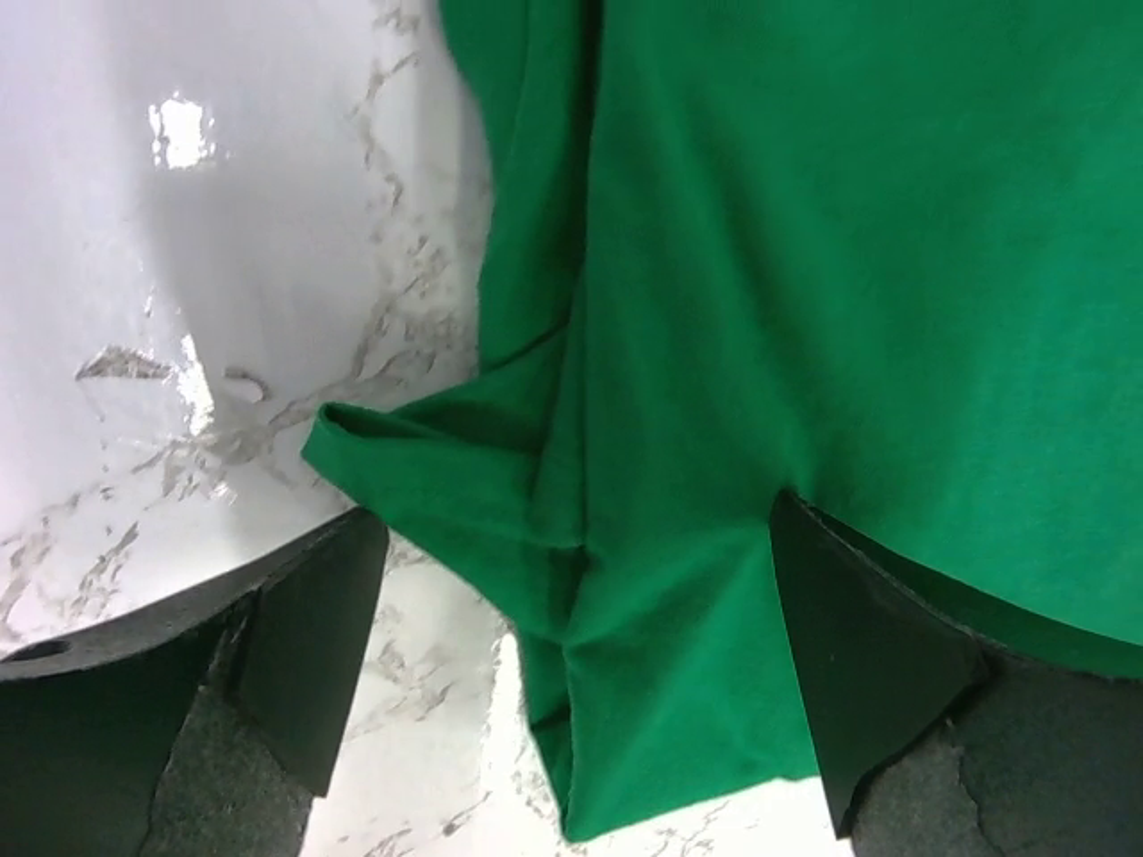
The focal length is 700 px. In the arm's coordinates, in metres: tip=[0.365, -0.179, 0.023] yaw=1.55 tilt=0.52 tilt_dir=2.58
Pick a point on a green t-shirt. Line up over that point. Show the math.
Green t-shirt: pixel (815, 245)
Going straight down, the gripper lands at: (573, 518)
Offset right in the image: about 0.044 m
Offset up in the image: about 0.056 m
Image right, in the arm's axes = (cos(yaw), sin(yaw)) = (cos(1.55), sin(1.55)) = (0.021, 1.000)
Image up, in the arm's axes = (-sin(yaw), cos(yaw)) = (-1.000, 0.021)
Move = offset right * image right + offset up * image up = 0.044 * (0.021, 1.000) + 0.056 * (-1.000, 0.021) = (-0.055, 0.045) m
Goal = tip + move = (0.365, -0.179) + (-0.055, 0.045) = (0.310, -0.134) m
Length of the move = sqrt((-0.055)^2 + 0.045^2) = 0.071 m
Lined up before moving (within 0.02 m)? 0.071 >= 0.02, so no
